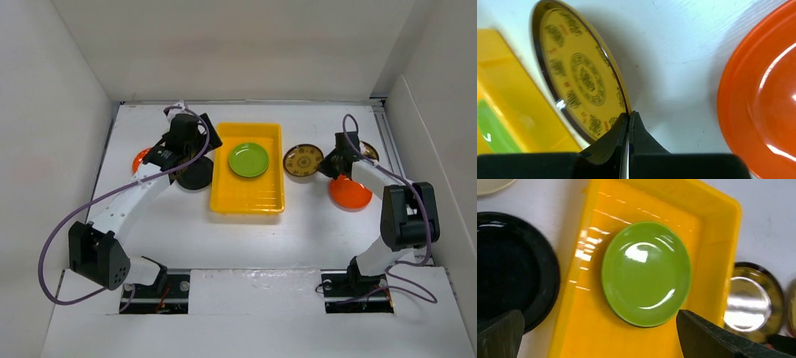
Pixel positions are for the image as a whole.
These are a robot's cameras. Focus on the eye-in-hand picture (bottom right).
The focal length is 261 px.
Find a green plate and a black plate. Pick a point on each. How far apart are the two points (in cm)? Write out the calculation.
Green plate: at (646, 273), depth ≈ 38.4 cm
Black plate: at (488, 270), depth ≈ 30.2 cm
Offset in the image plane ≈ 19.6 cm
Depth offset = 38.4 − 30.2 = 8.2 cm
Straight-line distance = √(offset in the image plane² + depth offset²) = √(19.6² + 8.2²) = 21.2 cm
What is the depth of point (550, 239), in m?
0.339
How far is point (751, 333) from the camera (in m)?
0.491
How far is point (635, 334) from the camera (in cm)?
38.8
